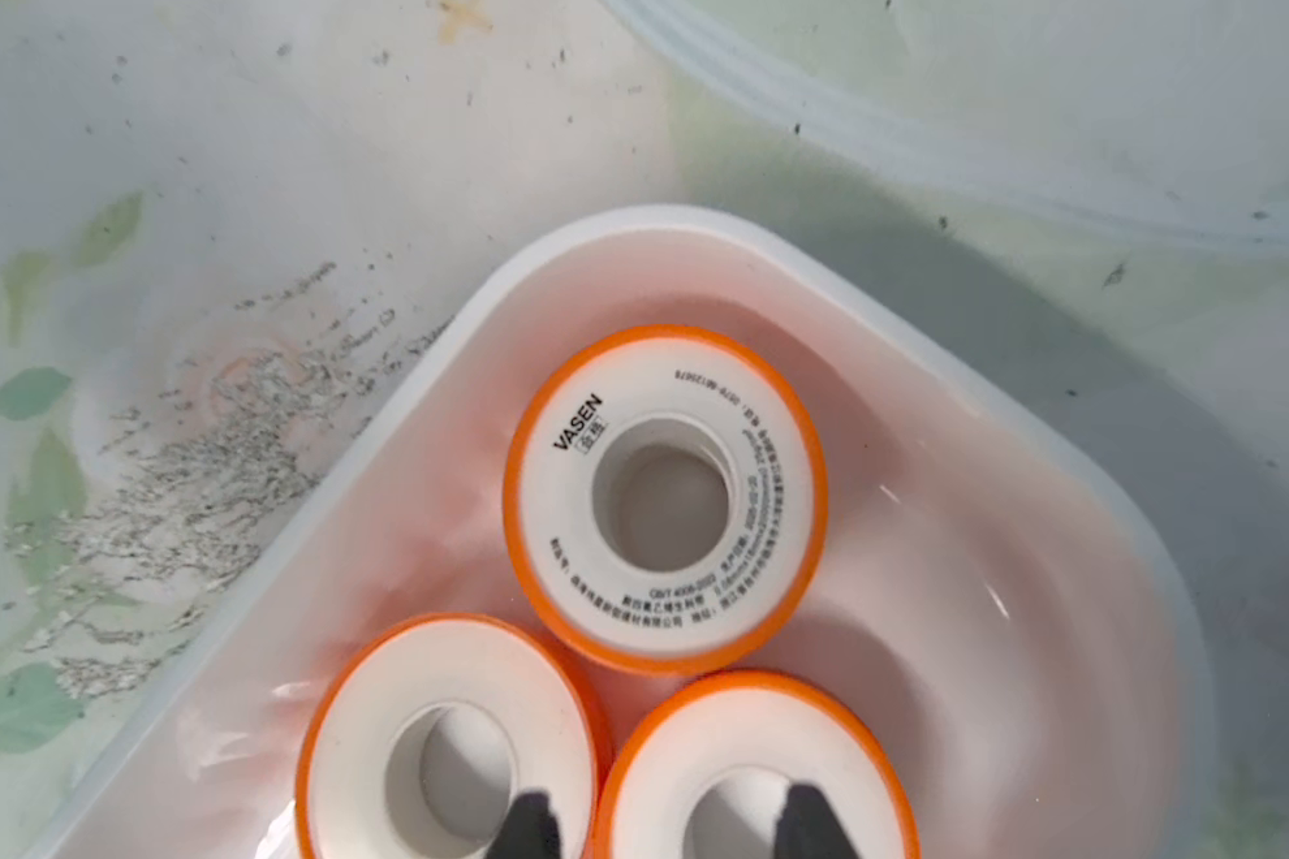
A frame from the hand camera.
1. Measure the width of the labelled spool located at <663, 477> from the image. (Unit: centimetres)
roughly 7 cm
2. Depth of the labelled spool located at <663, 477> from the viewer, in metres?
Somewhere near 0.22 m.
